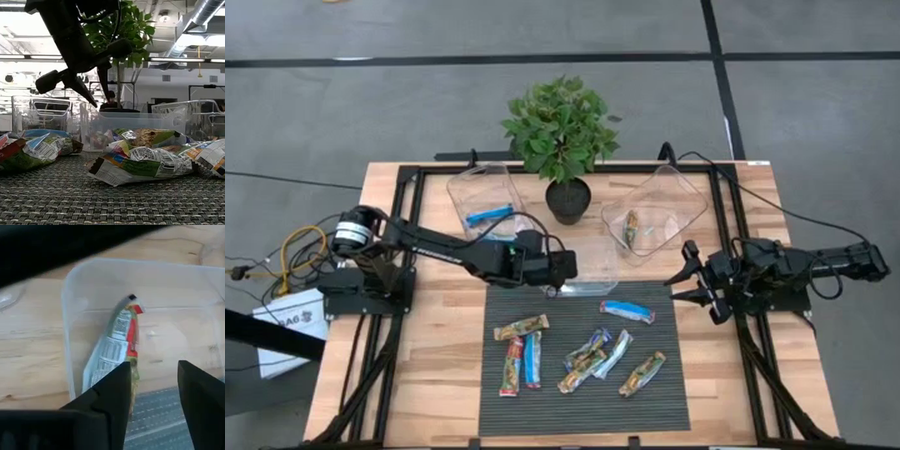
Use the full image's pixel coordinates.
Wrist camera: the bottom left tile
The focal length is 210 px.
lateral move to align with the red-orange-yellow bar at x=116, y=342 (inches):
1.0 to the left
